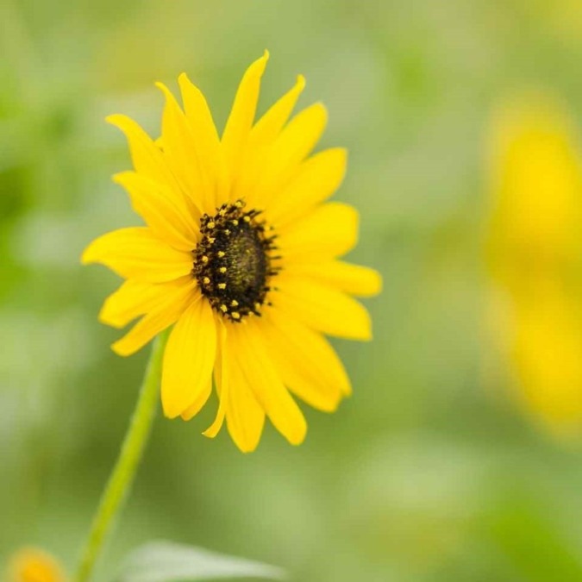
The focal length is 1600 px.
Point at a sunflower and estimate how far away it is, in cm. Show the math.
Pixel: (238, 259)
Endpoints: (183, 76), (255, 445)
Span in pixels = sqrt((255 - 183)^2 + (445 - 76)^2) = 376 px
Actual span: about 6.5 cm
Distance = focal length * actual span / span in pixels = 1600 * 6.5 / 376 = 27.7 cm
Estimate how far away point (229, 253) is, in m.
0.29
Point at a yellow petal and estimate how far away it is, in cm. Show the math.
Pixel: (185, 155)
Endpoints: (158, 83), (209, 212)
Span in pixels = sqrt((209 - 158)^2 + (212 - 83)^2) = 139 px
Actual span: about 2.3 cm
Distance = focal length * actual span / span in pixels = 1600 * 2.3 / 139 = 26.5 cm
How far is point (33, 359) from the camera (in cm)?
34.0
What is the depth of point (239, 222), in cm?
29.0
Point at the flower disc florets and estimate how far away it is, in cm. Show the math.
Pixel: (234, 260)
Endpoints: (232, 203), (237, 321)
Span in pixels = sqrt((237 - 232)^2 + (321 - 203)^2) = 118 px
Actual span: about 2.1 cm
Distance = focal length * actual span / span in pixels = 1600 * 2.1 / 118 = 28.5 cm
